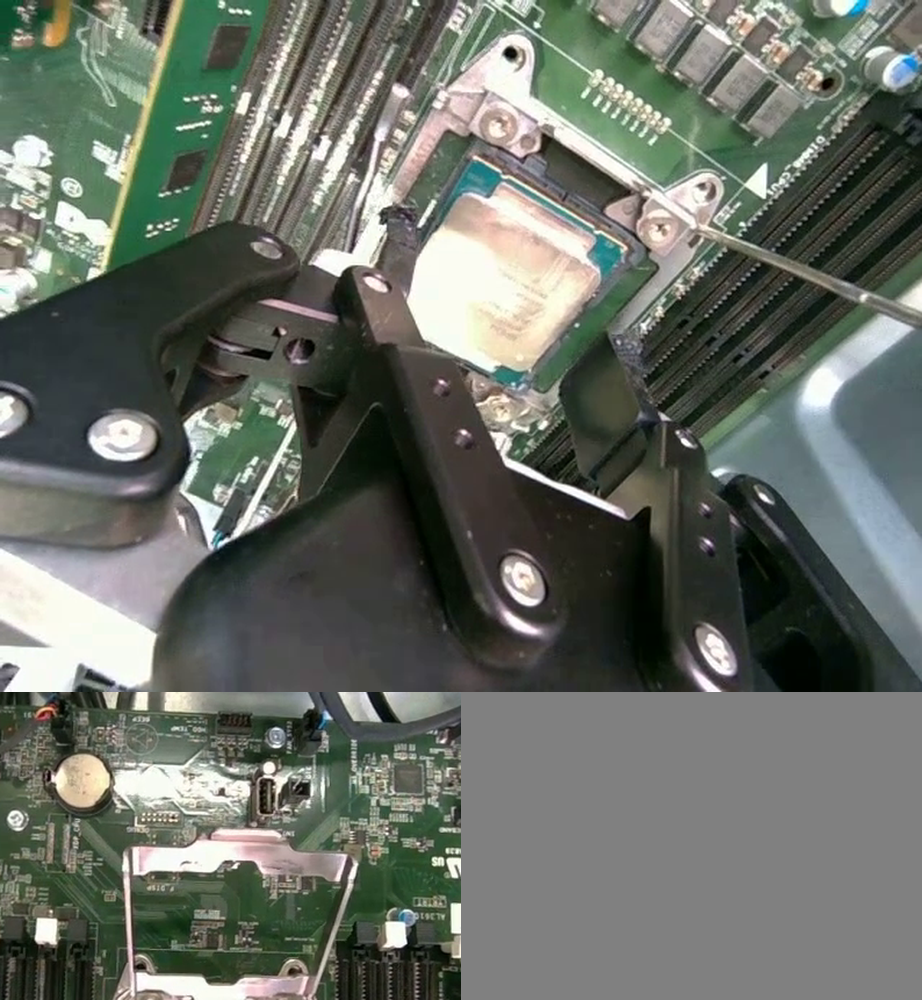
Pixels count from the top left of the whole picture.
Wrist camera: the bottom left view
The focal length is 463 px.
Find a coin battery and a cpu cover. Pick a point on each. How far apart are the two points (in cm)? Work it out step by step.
Coin battery: pixel (80, 781), depth ≈ 16.4 cm
Cpu cover: pixel (164, 859), depth ≈ 16.6 cm
Difference across the image ≈ 4.1 cm
Depth difference = 16.6 − 16.4 = 0.2 cm
Distance = √(difference across the image² + depth difference²) = √(4.1² + 0.2²) = 4.1 cm
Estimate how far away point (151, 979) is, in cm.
16.2
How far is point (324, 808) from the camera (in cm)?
17.3
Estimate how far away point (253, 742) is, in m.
0.174
